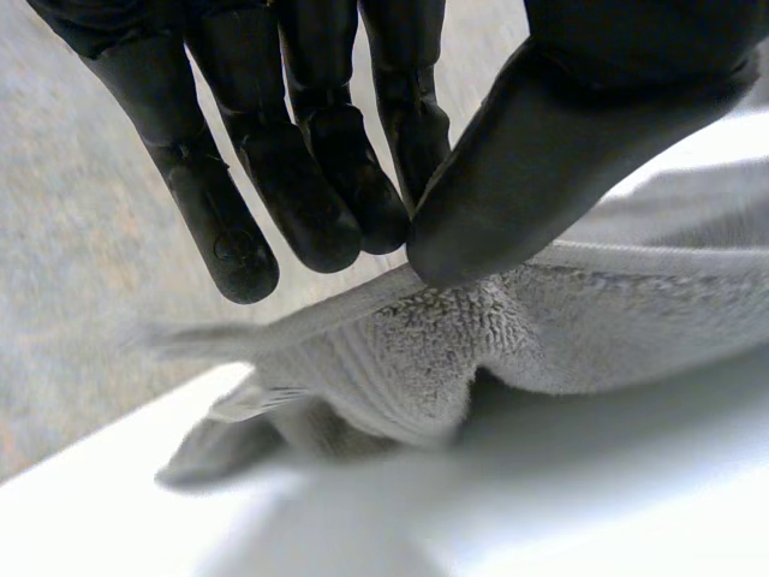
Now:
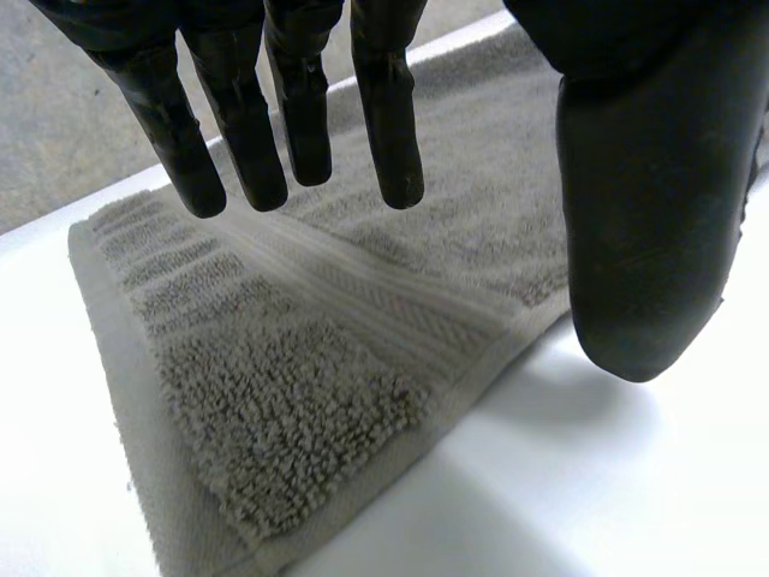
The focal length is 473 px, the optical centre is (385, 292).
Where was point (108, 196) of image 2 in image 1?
[226, 377]
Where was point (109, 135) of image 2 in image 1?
[228, 313]
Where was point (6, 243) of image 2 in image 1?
[124, 434]
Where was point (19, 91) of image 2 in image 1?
[154, 280]
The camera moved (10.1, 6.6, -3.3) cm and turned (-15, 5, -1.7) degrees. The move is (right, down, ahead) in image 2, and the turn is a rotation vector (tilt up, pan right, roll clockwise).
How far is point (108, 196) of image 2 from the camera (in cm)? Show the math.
Match in image 1: (226, 377)
Lens distortion: small
With the camera's turn undone = (226, 377) rotated by (15, -5, 1.7) degrees = (180, 247)
Disparity in x = 180 - 108 = 72 px
Pixels from centre = 180 - 385 = -205 px
Depth = (focal length · move right - pixels from centre · move ahead) / disparity = (473 · 10.1 - (-205) · (-3.3)) / 72 = (4777.3 - 676.5) / 72 = 4100.8 / 72 = 57.0 cm
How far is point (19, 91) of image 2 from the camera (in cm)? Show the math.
Match in image 1: (154, 280)
Lens distortion: small
With the camera's turn undone = (154, 280) rotated by (15, -5, 1.7) degrees = (91, 140)
Disparity in x = 91 - 19 = 72 px
Pixels from centre = 91 - 385 = -294 px
Depth = (focal length · move right - pixels from centre · move ahead) / disparity = (473 · 10.1 - (-294) · (-3.3)) / 72 = (4777.3 - 970.2) / 72 = 3807.1 / 72 = 52.9 cm
